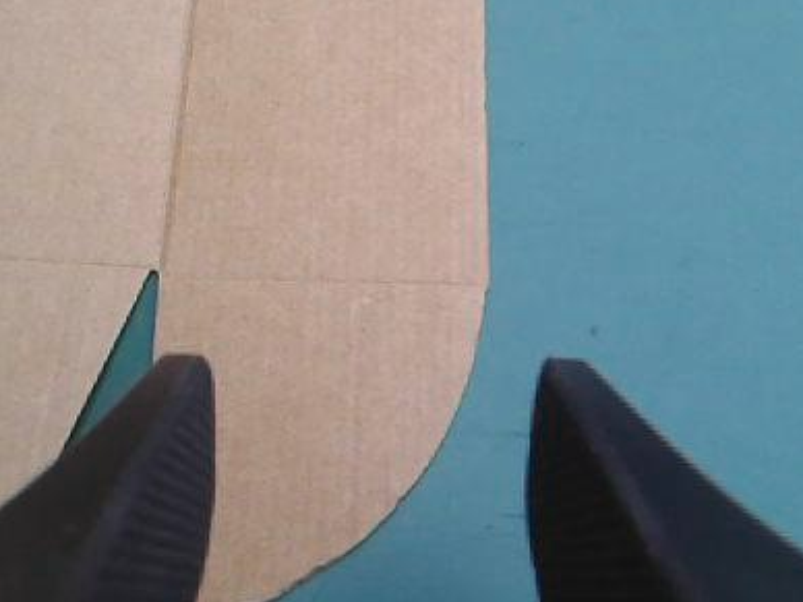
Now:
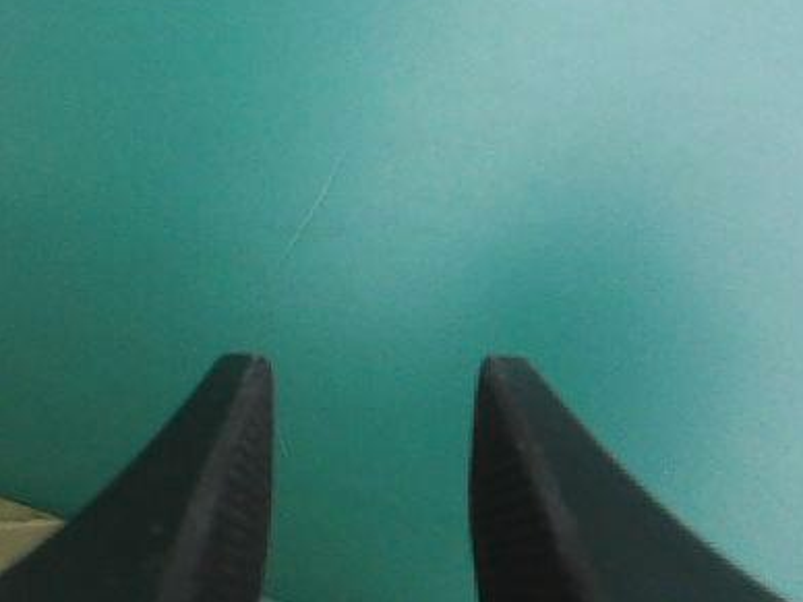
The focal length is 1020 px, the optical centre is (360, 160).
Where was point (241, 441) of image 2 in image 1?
on the gripper
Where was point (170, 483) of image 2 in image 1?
on the gripper
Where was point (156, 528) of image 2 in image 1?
on the gripper
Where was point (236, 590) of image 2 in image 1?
on the gripper
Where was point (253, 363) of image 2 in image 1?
on the gripper
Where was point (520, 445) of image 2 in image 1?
on the gripper
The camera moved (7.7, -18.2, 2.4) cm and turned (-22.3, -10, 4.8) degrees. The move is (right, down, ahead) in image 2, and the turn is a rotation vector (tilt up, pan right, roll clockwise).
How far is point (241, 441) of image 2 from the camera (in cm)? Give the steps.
In image 1: it moves with the camera, so can't triangulate
Estimated depth: about 9.7 cm
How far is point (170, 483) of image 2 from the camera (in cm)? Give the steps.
In image 1: it moves with the camera, so can't triangulate
Estimated depth: about 8.9 cm
